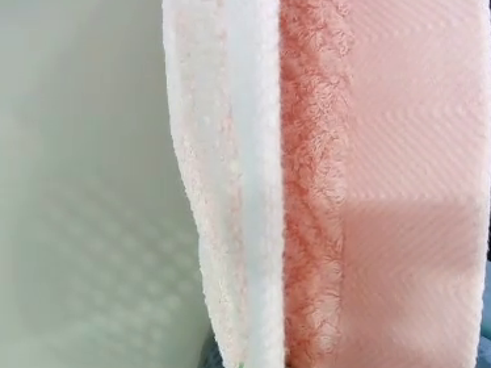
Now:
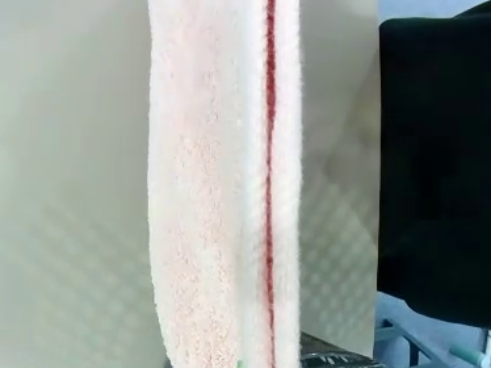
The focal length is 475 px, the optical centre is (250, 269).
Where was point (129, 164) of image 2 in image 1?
[167, 138]
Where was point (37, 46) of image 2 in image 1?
[68, 14]
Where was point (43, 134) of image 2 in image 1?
[76, 106]
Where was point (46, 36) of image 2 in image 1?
[77, 3]
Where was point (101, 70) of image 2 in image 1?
[137, 38]
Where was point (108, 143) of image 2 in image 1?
[145, 116]
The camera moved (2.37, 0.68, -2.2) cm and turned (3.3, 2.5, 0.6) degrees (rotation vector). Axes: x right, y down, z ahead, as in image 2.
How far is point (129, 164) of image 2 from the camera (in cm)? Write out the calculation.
In image 1: (167, 138)
Lens distortion: too large to triangulate
Depth by eye ≈ 47.4 cm
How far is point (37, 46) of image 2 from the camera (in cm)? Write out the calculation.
In image 1: (68, 14)
Lens distortion: too large to triangulate
Depth by eye ≈ 42.1 cm
